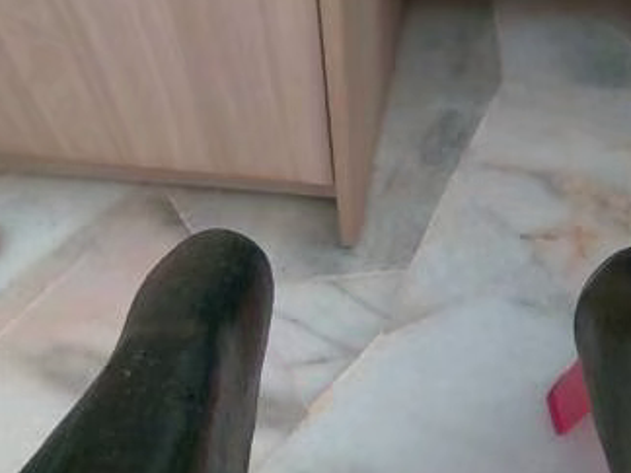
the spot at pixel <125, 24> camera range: 59 cm
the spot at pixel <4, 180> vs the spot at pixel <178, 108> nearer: the spot at pixel <178, 108>
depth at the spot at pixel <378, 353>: 70 cm
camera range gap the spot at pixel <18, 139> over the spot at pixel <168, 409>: 66 cm
